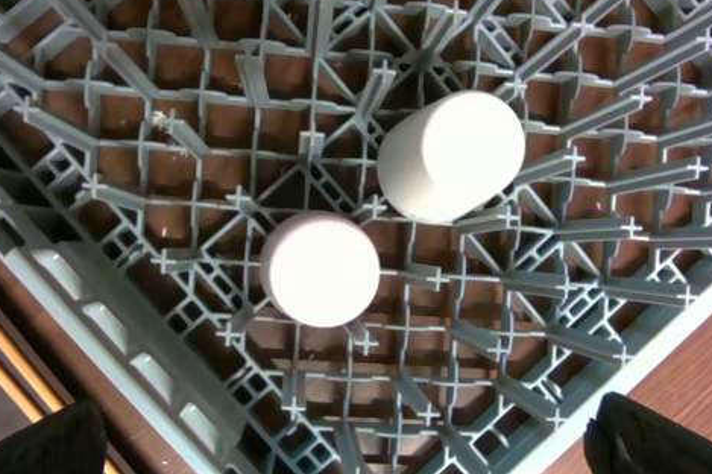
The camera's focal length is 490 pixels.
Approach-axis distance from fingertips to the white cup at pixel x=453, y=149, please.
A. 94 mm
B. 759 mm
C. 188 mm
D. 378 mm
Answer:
C. 188 mm
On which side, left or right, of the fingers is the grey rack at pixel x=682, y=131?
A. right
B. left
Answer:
A. right
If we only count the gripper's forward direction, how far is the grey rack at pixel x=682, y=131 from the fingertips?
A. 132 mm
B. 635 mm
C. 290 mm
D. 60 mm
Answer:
C. 290 mm
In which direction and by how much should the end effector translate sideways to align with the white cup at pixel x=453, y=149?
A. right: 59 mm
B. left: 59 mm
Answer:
A. right: 59 mm
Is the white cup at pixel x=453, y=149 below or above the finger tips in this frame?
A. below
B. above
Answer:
B. above
